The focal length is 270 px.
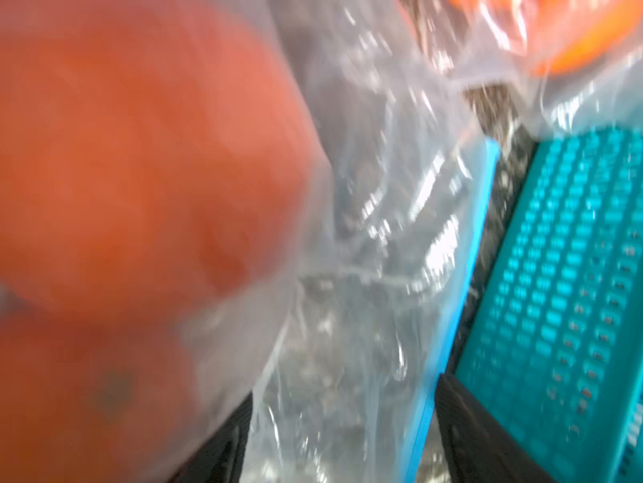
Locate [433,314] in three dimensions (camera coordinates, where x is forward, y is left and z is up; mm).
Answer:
(207, -88, -53)

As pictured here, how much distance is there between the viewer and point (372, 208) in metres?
0.159

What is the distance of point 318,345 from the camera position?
0.156 metres

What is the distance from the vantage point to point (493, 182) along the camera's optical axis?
0.219 m

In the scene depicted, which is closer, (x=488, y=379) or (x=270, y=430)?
(x=270, y=430)

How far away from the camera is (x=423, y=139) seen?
0.170 m

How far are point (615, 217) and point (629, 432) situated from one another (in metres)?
0.120

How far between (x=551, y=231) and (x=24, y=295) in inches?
11.60

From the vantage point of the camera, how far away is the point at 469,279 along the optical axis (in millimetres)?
223

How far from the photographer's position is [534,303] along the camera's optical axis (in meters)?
0.194

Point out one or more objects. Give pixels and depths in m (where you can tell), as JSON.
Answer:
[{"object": "blurred orange", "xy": [106, 175]}, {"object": "blue zip strip", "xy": [458, 292], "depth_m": 0.217}]

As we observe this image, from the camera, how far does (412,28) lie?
150 mm

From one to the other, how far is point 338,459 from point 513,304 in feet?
0.557

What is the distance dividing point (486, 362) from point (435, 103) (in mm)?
191

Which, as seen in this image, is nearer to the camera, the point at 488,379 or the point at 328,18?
the point at 328,18

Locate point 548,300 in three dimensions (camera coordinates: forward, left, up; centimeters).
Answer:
(18.6, -16.6, -4.0)

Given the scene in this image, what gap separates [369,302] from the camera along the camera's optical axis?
171 mm
